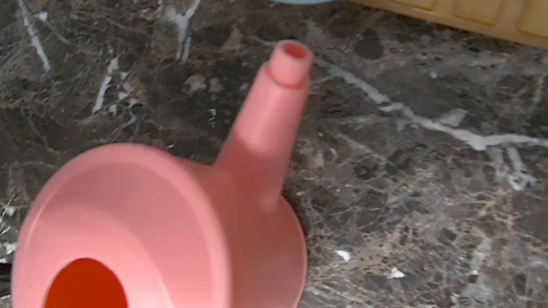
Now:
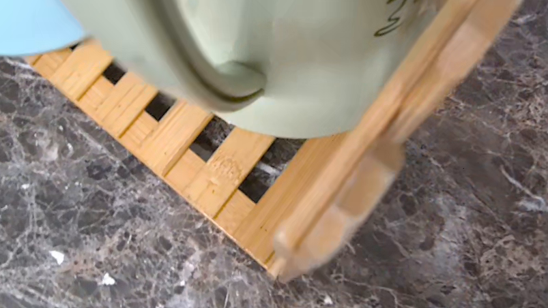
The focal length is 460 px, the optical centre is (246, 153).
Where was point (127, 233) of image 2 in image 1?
[407, 227]
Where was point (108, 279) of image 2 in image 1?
[397, 272]
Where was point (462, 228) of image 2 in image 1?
out of view
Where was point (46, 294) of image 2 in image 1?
[340, 289]
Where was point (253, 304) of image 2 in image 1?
out of view
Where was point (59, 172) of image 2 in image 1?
[328, 176]
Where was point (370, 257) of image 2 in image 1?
out of view
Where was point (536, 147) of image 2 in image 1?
out of view
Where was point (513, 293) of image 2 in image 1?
out of view
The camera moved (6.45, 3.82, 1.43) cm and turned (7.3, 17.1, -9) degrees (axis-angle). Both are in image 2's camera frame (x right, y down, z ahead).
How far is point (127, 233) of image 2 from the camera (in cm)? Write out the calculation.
Match in image 1: (407, 227)
Lens distortion: small, but non-square pixels can throw off triangulation
Depth ~ 24.0 cm
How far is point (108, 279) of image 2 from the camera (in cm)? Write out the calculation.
Match in image 1: (397, 272)
Lens distortion: small, but non-square pixels can throw off triangulation
Depth ~ 23.4 cm
